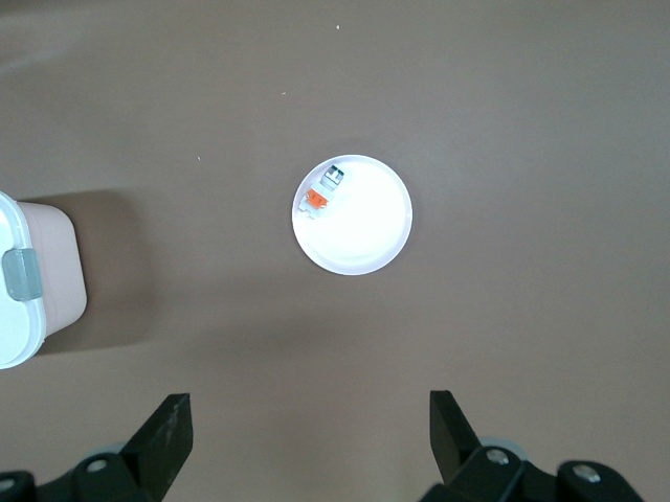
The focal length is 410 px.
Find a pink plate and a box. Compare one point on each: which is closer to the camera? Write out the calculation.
Pink plate: at (366, 235), depth ≈ 63.9 cm
Box: at (31, 283), depth ≈ 50.8 cm
Compare the depths: 50.8 < 63.9
Closer to the camera: box
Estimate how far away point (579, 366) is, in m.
0.652
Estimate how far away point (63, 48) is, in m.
0.629
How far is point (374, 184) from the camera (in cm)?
62.9
